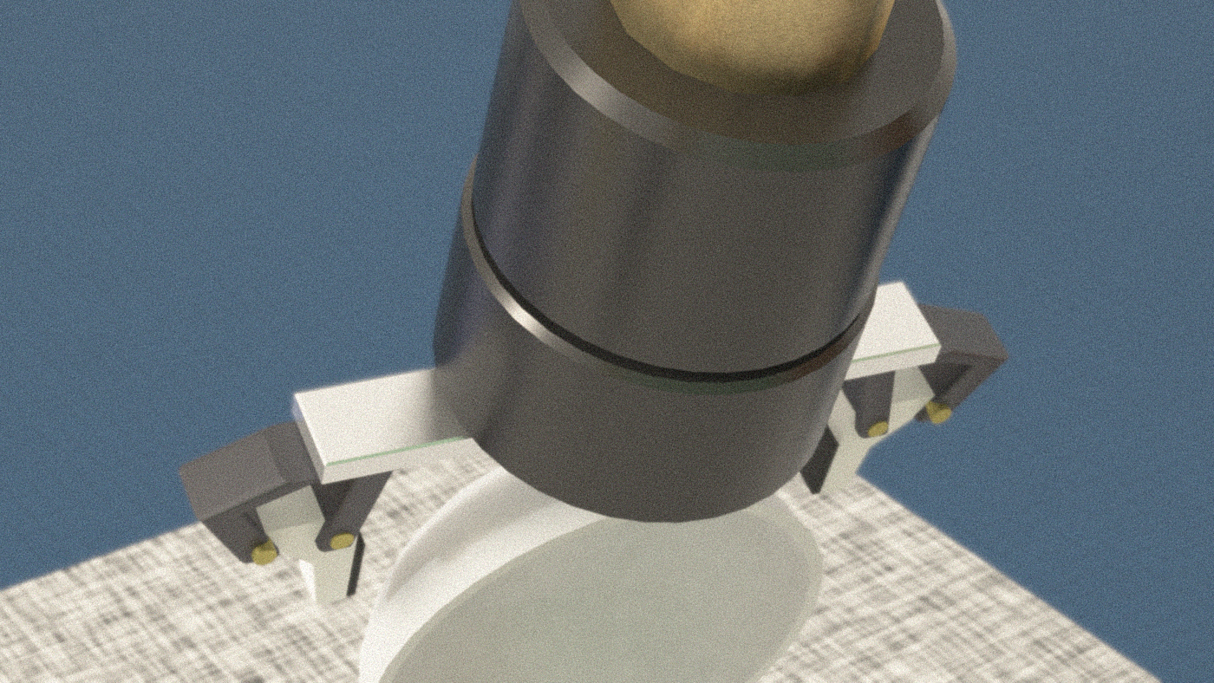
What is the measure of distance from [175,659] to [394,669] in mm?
268

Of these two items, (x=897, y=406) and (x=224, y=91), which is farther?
(x=224, y=91)

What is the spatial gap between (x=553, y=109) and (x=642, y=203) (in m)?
0.02

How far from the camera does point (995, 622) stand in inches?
30.49

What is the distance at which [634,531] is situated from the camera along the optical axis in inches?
22.45

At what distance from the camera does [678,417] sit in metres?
0.45

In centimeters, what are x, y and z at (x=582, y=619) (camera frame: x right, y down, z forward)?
(-0.5, 6.2, 58.0)

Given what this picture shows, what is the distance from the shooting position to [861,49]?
1.364 feet

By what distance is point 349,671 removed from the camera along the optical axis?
0.76 m

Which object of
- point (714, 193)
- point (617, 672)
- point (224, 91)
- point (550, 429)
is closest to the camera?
point (714, 193)

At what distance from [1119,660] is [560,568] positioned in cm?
25.0

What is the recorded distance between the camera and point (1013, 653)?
76.1 centimetres

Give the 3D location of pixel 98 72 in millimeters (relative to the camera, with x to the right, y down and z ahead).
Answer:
(-595, -315, 3057)

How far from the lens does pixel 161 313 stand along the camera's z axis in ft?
8.31

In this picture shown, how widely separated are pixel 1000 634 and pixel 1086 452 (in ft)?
5.11

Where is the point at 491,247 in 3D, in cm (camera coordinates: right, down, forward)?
(-2.0, -1.6, 44.9)

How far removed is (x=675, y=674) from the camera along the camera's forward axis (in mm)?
579

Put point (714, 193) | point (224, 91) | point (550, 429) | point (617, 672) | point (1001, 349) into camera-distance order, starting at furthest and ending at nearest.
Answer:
1. point (224, 91)
2. point (617, 672)
3. point (1001, 349)
4. point (550, 429)
5. point (714, 193)

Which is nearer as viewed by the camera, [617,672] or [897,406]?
[897,406]

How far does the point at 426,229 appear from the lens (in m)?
2.69

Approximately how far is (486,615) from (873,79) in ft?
0.64

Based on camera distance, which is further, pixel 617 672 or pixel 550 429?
pixel 617 672

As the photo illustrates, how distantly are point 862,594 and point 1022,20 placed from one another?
2477mm
